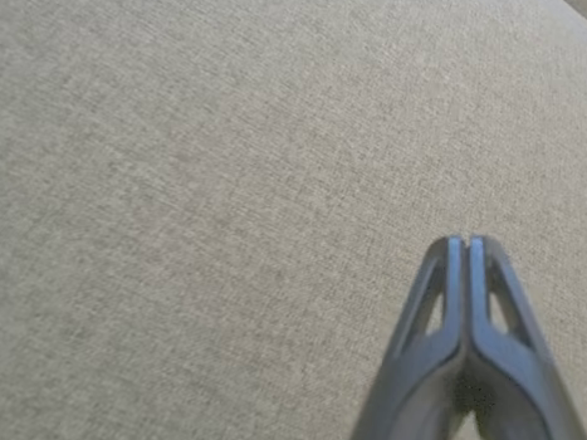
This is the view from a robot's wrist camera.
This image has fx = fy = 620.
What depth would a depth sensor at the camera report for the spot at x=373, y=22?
26.3 centimetres
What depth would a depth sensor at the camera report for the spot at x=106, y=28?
20.4 centimetres
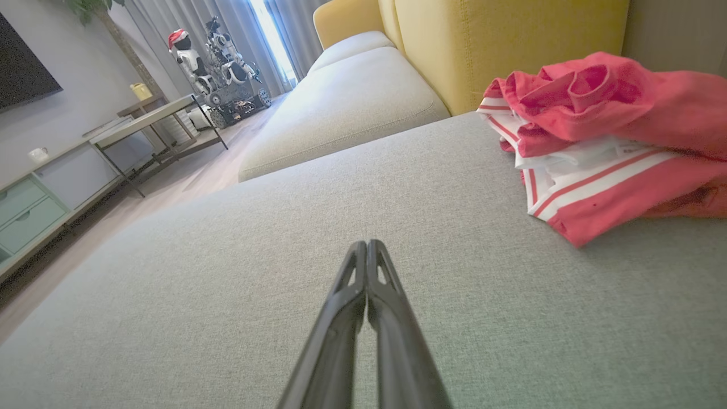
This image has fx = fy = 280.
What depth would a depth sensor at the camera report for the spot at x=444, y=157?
33.2 centimetres
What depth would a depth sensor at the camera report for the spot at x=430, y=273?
21.8 centimetres
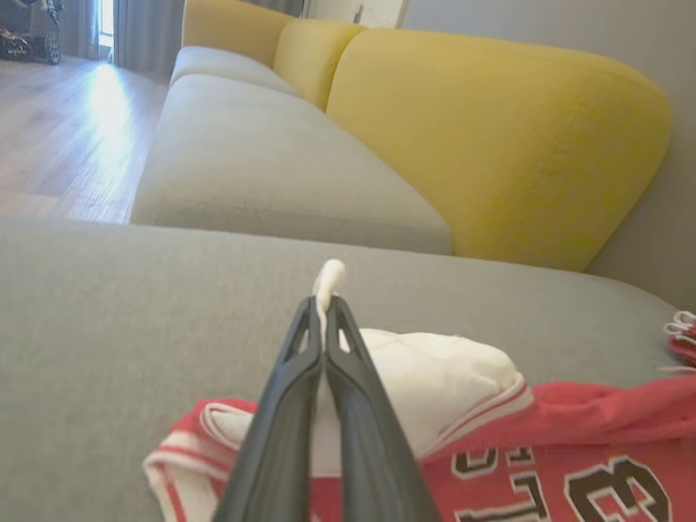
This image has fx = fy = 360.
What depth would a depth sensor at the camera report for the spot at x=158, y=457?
14.9 centimetres
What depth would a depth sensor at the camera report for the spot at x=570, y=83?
60.1 centimetres
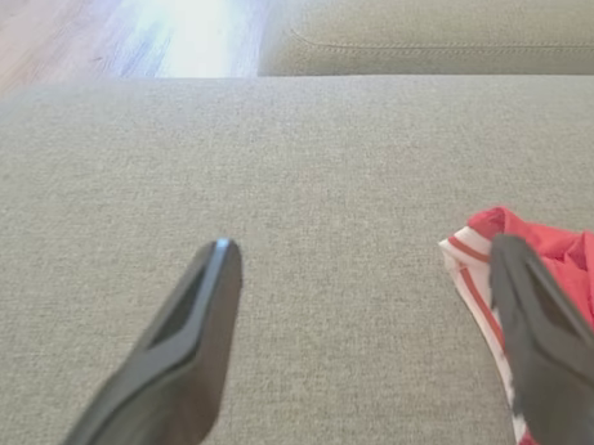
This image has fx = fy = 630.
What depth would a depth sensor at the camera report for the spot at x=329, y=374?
24.4 centimetres
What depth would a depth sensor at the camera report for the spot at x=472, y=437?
22.0 centimetres
